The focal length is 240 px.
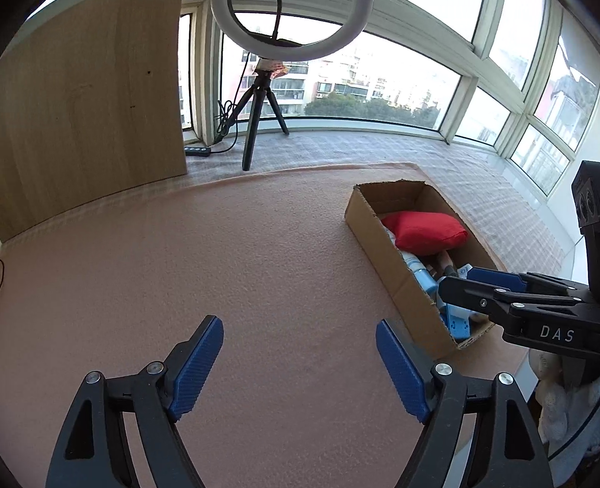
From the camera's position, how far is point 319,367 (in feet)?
0.713

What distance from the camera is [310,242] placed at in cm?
32.0

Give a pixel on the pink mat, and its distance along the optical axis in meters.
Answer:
(221, 260), 0.282 meters

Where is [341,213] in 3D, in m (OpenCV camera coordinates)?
(0.063, -0.046, 0.366)

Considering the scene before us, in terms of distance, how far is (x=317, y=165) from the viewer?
451 mm

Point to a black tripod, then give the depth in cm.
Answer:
[256, 116], 37.9 cm

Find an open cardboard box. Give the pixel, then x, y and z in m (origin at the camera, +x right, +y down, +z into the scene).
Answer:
[376,237], at (0.093, -0.008, 0.284)

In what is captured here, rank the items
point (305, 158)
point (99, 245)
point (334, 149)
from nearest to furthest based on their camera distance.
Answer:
1. point (99, 245)
2. point (305, 158)
3. point (334, 149)

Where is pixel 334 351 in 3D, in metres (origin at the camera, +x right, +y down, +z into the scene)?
(0.035, 0.110, 0.230)

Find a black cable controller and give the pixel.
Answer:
(197, 151)

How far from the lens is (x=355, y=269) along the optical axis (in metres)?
0.301

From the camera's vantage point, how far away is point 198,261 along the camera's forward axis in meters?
0.276

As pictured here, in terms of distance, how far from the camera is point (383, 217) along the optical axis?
0.368m

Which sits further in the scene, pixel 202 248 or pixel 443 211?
pixel 443 211

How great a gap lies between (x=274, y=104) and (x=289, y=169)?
0.480ft

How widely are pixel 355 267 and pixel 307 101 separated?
1.502 feet

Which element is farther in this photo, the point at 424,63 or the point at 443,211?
the point at 424,63

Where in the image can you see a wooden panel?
[84,105]

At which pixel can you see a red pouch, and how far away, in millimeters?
(423, 231), 277 millimeters

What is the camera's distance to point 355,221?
0.328 metres

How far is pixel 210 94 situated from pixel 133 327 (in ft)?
1.359

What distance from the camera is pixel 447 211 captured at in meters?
0.336

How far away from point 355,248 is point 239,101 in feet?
1.105
